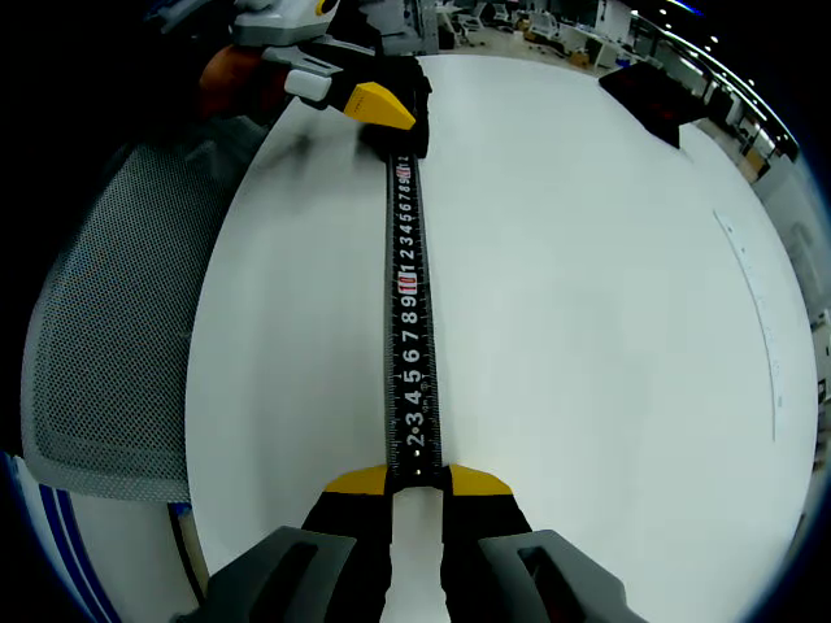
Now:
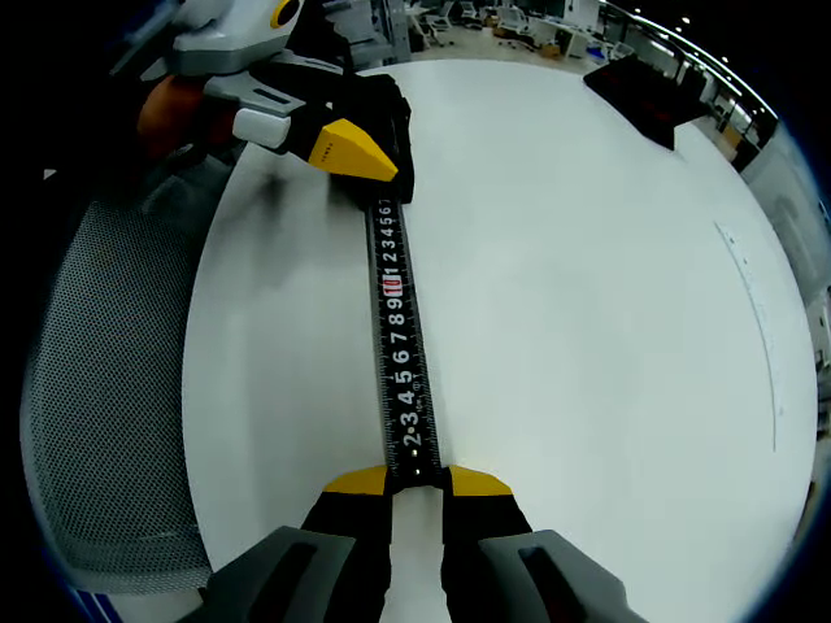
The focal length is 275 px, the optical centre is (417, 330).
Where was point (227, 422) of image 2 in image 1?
[236, 324]
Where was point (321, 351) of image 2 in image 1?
[332, 261]
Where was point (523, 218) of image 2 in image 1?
[518, 177]
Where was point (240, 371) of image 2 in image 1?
[257, 280]
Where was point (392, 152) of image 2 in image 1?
[412, 111]
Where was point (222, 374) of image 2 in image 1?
[240, 284]
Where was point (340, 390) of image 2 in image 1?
[344, 290]
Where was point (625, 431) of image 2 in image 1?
[608, 360]
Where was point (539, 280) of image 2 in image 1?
[526, 221]
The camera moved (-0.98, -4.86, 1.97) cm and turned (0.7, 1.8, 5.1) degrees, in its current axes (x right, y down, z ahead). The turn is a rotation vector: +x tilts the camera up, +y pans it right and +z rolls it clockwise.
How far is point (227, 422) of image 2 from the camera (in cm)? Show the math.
Match in image 1: (236, 324)
Lens distortion: too large to triangulate
Depth by eye ≈ 13.5 cm
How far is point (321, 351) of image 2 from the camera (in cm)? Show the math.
Match in image 1: (332, 261)
Lens distortion: small
With the camera's turn undone = (332, 261) rotated by (-0.7, -1.8, -5.1) degrees = (317, 272)
Disparity in y = 272 - 351 = -79 px
Pixels from centre = 272 - 330 = -58 px
Depth = (focal length * move down - pixels from centre * move ahead) / disparity = (275 * (-4.86) - (-58) * 1.97) / (-79) = (-1336.5 - (-114.26)) / (-79) = -1222.24 / (-79) = 15.5 cm
